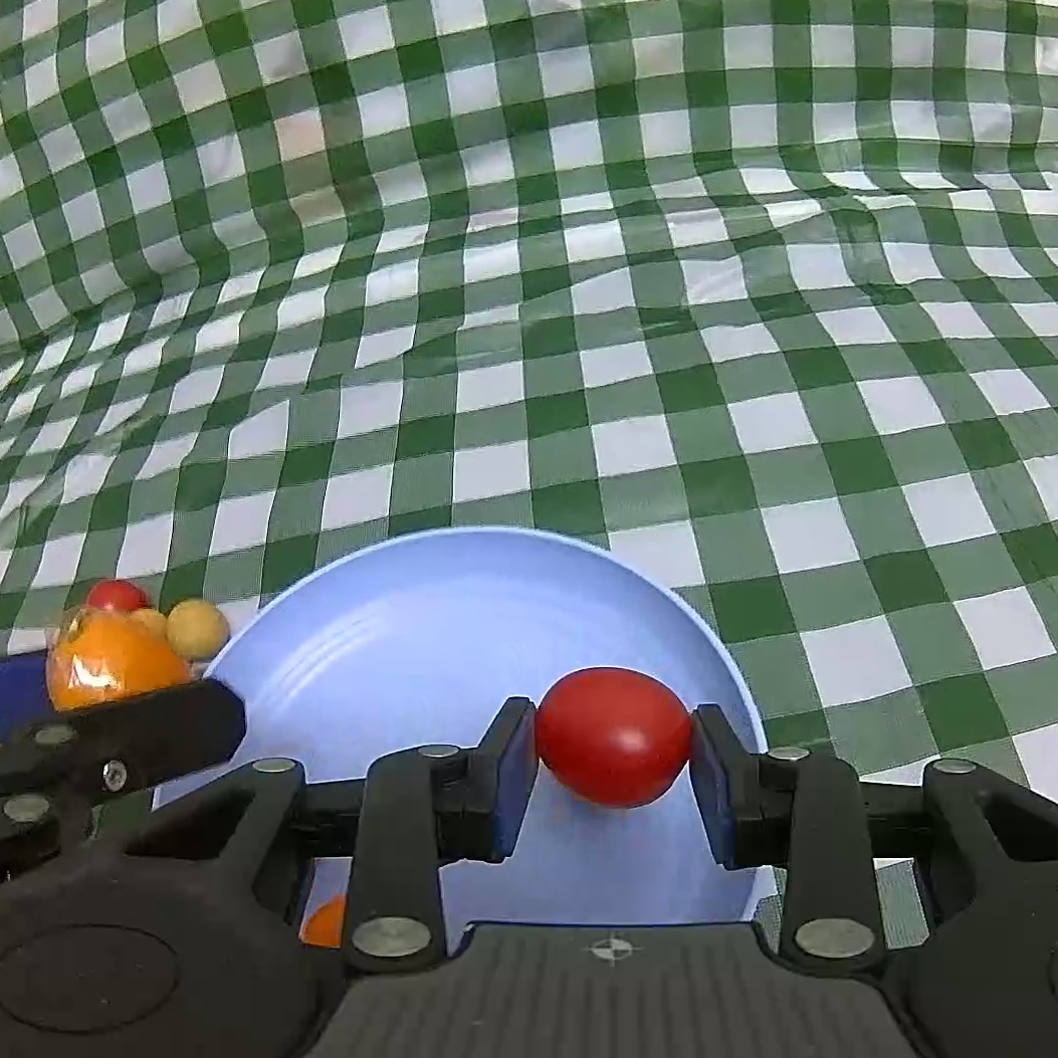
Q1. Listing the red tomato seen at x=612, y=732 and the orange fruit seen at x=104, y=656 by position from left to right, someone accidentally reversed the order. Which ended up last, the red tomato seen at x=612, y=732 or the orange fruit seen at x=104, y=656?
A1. the orange fruit

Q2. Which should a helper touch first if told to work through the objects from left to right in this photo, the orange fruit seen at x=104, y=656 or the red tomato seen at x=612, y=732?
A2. the orange fruit

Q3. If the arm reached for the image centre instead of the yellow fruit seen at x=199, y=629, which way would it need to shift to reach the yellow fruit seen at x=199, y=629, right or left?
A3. left

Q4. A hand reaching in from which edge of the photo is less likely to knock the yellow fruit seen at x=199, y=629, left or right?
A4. right

